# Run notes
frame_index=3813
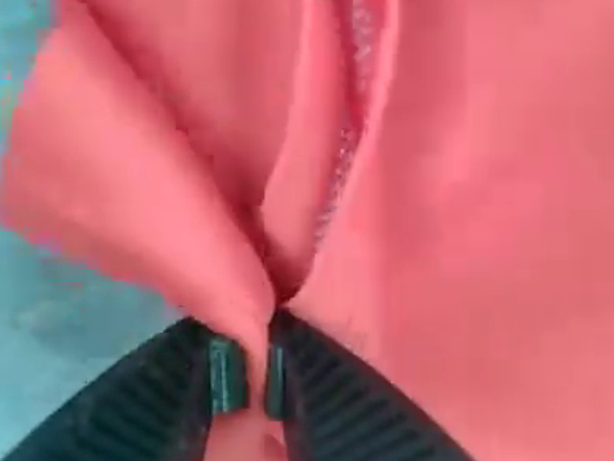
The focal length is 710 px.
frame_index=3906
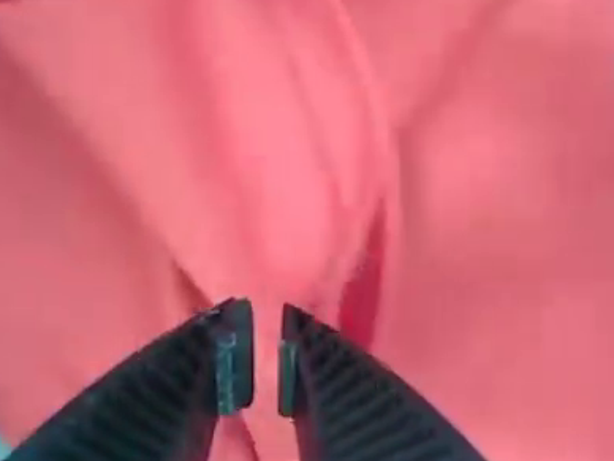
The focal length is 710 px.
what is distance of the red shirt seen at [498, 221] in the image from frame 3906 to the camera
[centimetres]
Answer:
17.8 centimeters
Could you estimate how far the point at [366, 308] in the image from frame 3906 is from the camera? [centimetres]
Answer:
17.2 centimeters
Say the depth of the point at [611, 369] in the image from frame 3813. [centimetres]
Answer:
17.2 centimeters
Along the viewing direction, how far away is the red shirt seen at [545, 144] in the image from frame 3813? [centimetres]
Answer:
15.2 centimeters
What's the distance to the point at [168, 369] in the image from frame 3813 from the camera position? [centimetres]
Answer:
11.2 centimeters
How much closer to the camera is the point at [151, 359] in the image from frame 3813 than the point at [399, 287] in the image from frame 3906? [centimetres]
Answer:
6.0 centimeters
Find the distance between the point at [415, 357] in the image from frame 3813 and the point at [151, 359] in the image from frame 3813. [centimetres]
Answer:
7.5 centimeters
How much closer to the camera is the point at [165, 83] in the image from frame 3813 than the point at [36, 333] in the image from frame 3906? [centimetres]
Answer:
4.4 centimeters
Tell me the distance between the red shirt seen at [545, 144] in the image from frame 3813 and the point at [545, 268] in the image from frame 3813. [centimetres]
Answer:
2.9 centimeters
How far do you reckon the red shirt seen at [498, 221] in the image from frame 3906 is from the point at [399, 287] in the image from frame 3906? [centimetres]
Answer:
3.0 centimeters
